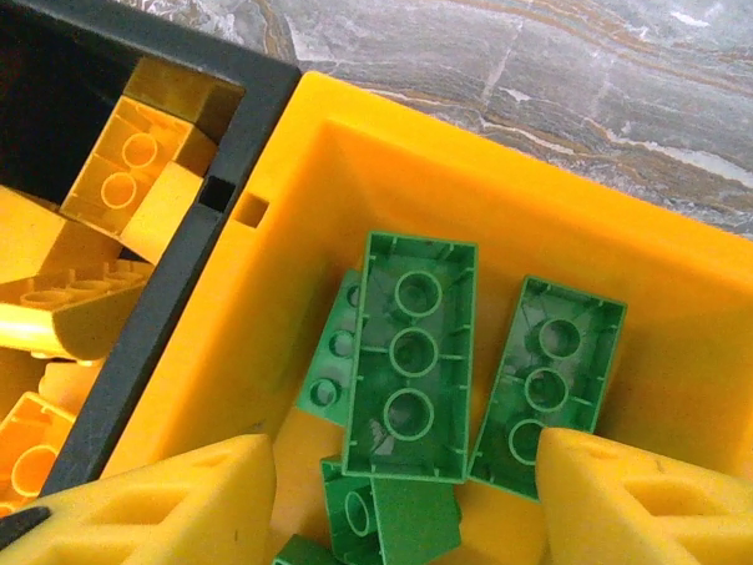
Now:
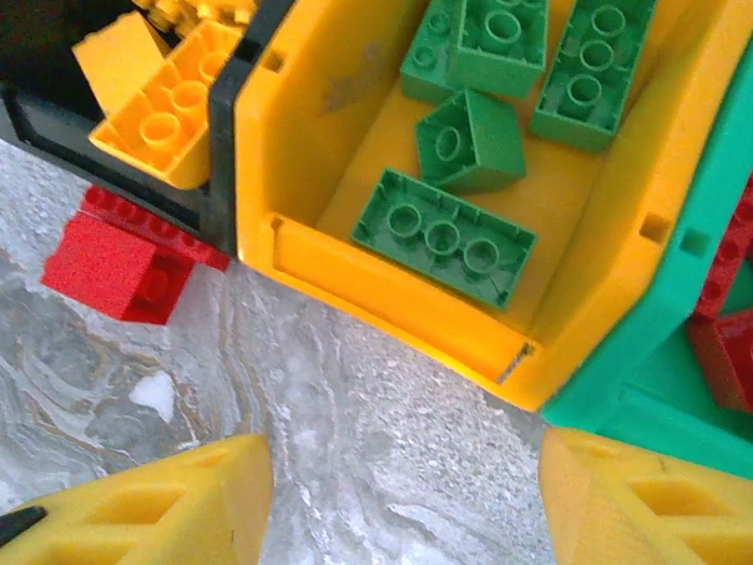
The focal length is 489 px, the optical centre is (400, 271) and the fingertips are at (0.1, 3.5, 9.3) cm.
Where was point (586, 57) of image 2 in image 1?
[533, 396]
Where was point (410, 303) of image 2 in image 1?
out of view
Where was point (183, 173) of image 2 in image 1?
out of view
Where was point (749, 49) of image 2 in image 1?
out of view
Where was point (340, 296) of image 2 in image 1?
out of view
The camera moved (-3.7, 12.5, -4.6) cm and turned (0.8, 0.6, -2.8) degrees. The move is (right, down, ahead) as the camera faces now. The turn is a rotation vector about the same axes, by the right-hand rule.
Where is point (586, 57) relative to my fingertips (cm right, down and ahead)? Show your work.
Match in image 1: (533, 396)
Lens distortion: small
Without the rotation = (533, 396) rotated by (-0.8, -0.6, 2.8) degrees = (522, 409)
Disparity in y = 409 - 57 = 352 px
Pixels from centre = 409 - 271 = 138 px
Depth = (focal length * move down - pixels from centre * move ahead) / disparity = (489 * 12.5 - 138 * (-4.6)) / 352 = (6112.5 - (-634.8)) / 352 = 6747.3 / 352 = 19.2 cm
Right of the camera = (x - centre x) * depth / focal length = (586 - 400) * 19.2 / 489 = 7.3 cm
Down from the camera = (y - centre y) * depth / focal length = (57 - 271) * 19.2 / 489 = -8.4 cm
From the fingertips = (right, down, depth) - fingertips = (7.3, -8.4, 19.2) - (0.1, 3.5, 9.3) = (7.2, -11.9, 9.9) cm
Between the fingers? no
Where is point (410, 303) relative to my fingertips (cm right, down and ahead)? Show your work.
Match in image 1: out of view, so can't triangulate
Estimated depth: about 16.1 cm
Right of the camera = (x - centre x) * depth / focal length = (410 - 400) * 16.1 / 489 = 0.3 cm
Down from the camera = (y - centre y) * depth / focal length = (303 - 271) * 16.1 / 489 = 1.1 cm
From the fingertips = (right, down, depth) - fingertips = (0.3, 1.1, 16.1) - (0.1, 3.5, 9.3) = (0.2, -2.4, 6.8) cm
Between the fingers? no
